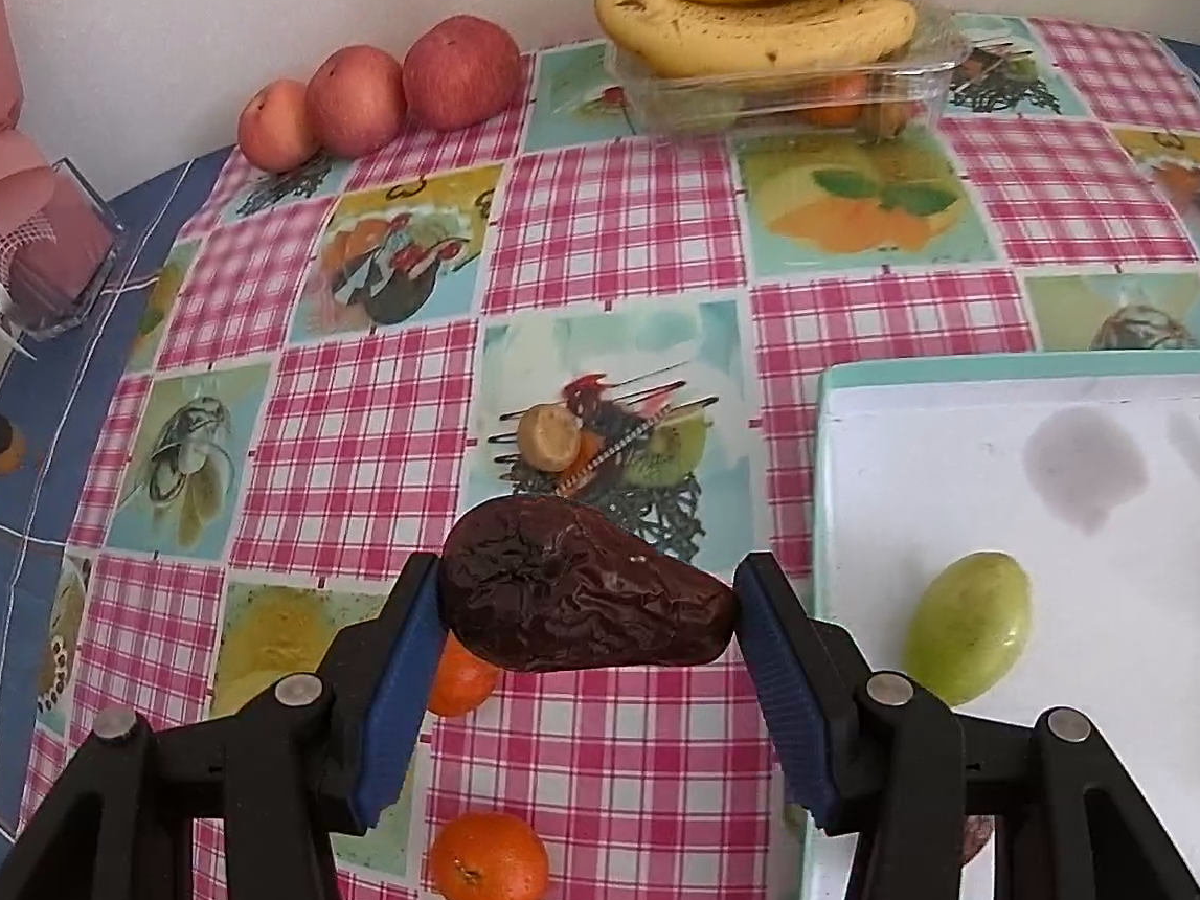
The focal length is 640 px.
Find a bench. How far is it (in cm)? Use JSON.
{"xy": [611, 228], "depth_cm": 30.2}
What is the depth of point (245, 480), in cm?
29.3
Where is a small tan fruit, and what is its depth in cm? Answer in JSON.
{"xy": [548, 437], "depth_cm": 24.0}
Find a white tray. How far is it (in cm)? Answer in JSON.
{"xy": [1103, 385], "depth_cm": 19.3}
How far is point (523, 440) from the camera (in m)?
0.242
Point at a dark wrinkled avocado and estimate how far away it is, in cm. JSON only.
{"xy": [585, 600], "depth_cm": 10.5}
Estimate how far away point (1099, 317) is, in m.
0.213
